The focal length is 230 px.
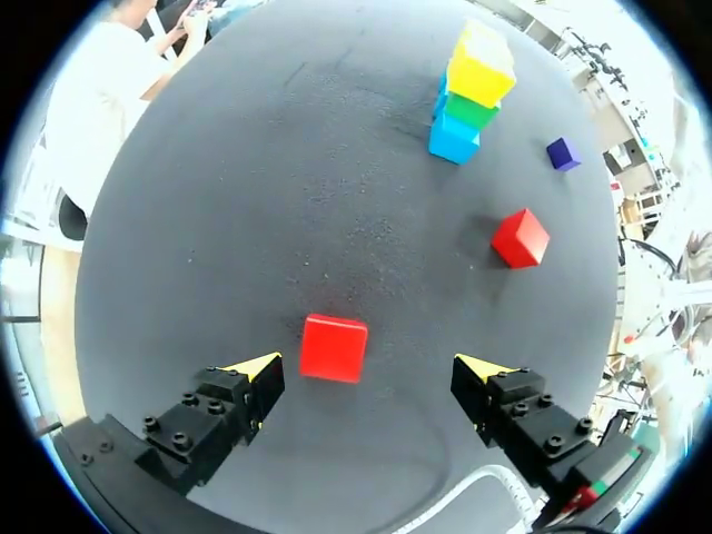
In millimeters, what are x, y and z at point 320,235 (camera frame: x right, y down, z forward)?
(-28, -23, 143)

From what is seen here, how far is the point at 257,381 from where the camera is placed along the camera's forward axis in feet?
0.243

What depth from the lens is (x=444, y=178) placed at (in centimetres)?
15.9

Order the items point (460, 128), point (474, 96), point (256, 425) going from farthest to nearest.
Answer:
point (460, 128) > point (474, 96) > point (256, 425)

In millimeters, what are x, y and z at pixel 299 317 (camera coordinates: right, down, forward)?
(-41, 28, 137)

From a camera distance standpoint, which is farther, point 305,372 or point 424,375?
point 424,375

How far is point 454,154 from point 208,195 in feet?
0.598

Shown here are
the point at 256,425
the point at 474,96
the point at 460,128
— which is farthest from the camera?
the point at 460,128

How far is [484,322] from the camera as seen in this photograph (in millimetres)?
154

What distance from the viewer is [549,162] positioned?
186 millimetres

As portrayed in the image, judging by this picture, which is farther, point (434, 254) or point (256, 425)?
point (434, 254)

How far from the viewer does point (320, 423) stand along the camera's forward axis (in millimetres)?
132

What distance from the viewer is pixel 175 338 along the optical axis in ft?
0.395

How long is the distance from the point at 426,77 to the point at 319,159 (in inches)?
6.01

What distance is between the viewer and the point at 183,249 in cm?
12.7

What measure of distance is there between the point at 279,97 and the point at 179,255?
5.84 inches

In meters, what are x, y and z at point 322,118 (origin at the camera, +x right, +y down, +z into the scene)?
(-0.034, -0.118, 0.150)

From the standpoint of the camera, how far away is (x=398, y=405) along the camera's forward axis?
5.52 inches

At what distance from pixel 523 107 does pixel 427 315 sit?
29.0 centimetres

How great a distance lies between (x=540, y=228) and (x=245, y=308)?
0.212m

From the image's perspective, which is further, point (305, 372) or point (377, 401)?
point (377, 401)

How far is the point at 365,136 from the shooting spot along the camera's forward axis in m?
0.153

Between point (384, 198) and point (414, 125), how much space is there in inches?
2.98
